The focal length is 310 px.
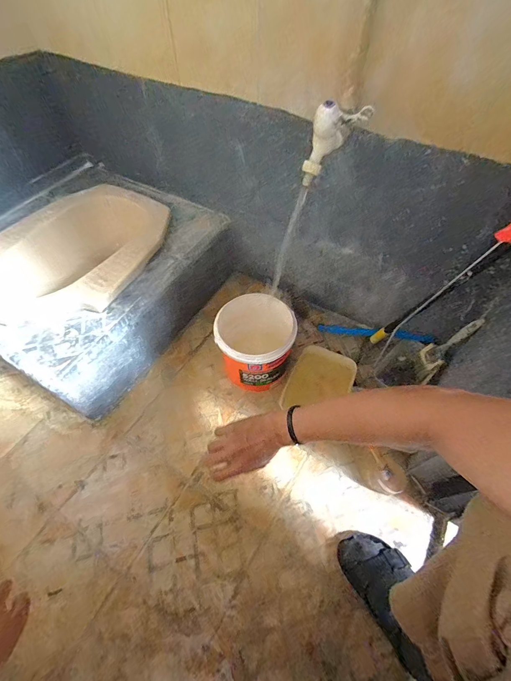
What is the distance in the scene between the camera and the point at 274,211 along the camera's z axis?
2.564 ft

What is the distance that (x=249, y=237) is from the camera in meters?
0.905

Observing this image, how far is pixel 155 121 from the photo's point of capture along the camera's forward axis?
790 mm

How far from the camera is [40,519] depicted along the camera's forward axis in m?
0.643

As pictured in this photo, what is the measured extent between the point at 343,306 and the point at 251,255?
31.4 cm

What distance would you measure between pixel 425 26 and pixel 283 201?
0.368m

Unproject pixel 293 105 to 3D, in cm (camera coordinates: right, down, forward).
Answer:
(7.4, -45.3, 59.3)

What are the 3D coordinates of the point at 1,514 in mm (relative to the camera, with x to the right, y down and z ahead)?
(-538, 368, 651)

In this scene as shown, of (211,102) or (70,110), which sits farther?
(70,110)

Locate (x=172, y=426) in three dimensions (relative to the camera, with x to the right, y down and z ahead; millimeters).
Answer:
(-205, 212, 755)

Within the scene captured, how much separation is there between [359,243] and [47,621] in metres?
0.984

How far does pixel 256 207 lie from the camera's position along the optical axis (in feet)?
2.636

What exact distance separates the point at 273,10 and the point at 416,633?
0.947m

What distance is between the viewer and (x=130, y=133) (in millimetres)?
880

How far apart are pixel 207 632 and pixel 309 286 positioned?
80.5 cm

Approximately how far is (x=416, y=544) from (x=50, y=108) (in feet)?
4.543

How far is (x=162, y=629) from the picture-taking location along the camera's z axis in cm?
55.3

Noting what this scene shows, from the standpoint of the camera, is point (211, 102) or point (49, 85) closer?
point (211, 102)

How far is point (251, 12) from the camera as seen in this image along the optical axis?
523 mm

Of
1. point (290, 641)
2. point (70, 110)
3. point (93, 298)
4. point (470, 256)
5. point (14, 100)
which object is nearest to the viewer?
point (290, 641)

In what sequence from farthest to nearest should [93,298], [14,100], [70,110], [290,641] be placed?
[70,110] → [14,100] → [93,298] → [290,641]

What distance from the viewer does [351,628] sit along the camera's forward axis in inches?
21.23

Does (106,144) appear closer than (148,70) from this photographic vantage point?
No
